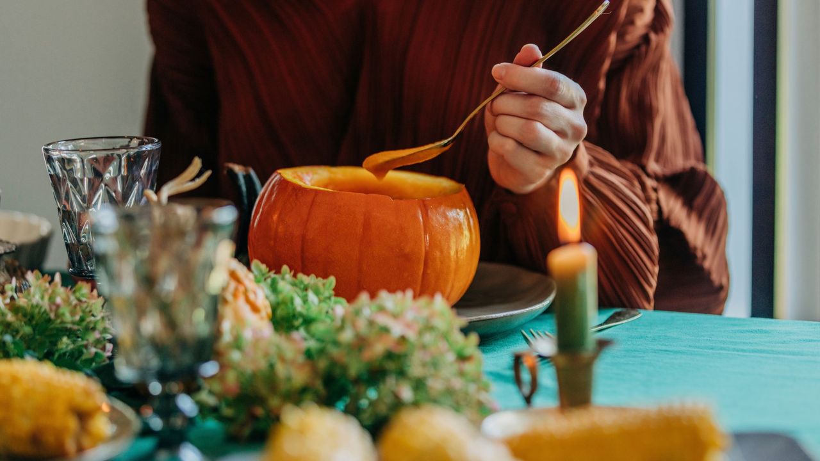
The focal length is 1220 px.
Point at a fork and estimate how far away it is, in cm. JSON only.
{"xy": [603, 324], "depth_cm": 105.7}
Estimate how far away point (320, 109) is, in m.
1.476
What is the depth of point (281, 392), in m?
0.771
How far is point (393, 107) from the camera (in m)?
1.459
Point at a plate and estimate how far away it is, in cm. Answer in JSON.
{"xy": [503, 298], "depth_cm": 113.3}
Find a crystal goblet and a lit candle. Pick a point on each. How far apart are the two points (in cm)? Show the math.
Crystal goblet: at (164, 301), depth ≈ 71.1 cm
Lit candle: at (573, 271), depth ≈ 74.9 cm
Gap across the image ≈ 24.4 cm
Depth gap = 74.9 - 71.1 = 3.8 cm
Distance = √(gap across the image² + depth gap²) = √(24.4² + 3.8²) = 24.7 cm
